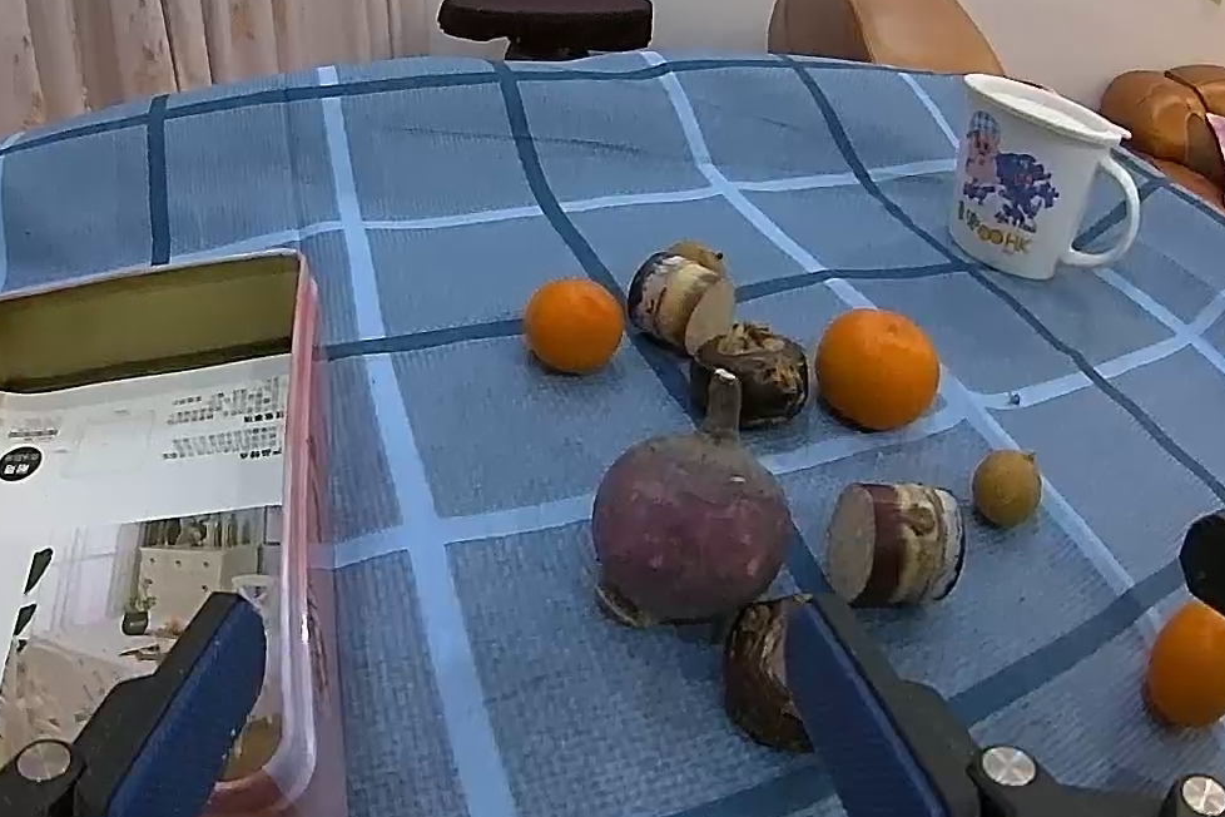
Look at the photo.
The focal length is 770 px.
> If a gradient fades the image to black at its bottom edge, which of the white printed mug or the small fruit seen at column 571, row 316 would be dimmed more?
A: the white printed mug B: the small fruit
B
> If y increases upward from the bottom of the image, is the y of the white printed mug minus the y of the small fruit seen at column 571, row 316 positive or negative?
A: negative B: positive
B
> In a horizontally flipped copy of this photo, which side would the white printed mug be on compared with the small fruit seen at column 571, row 316, right or left?
A: left B: right
A
> For the shortest reach from an image edge to the white printed mug, should the arm enter from the left or right edge?
A: left B: right
B
